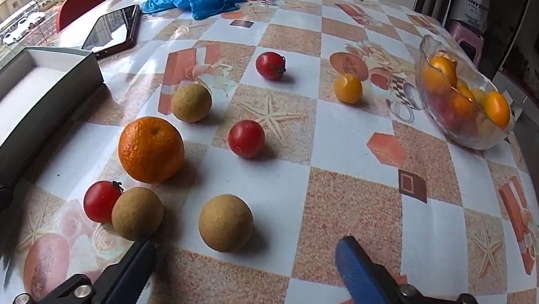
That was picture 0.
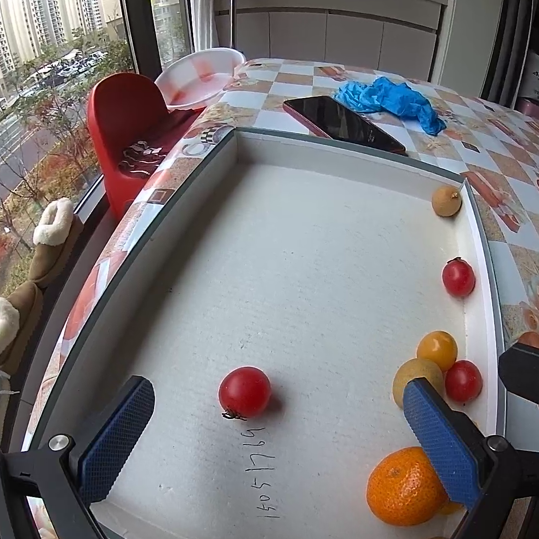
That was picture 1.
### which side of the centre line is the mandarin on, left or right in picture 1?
right

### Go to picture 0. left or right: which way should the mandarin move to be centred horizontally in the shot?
right

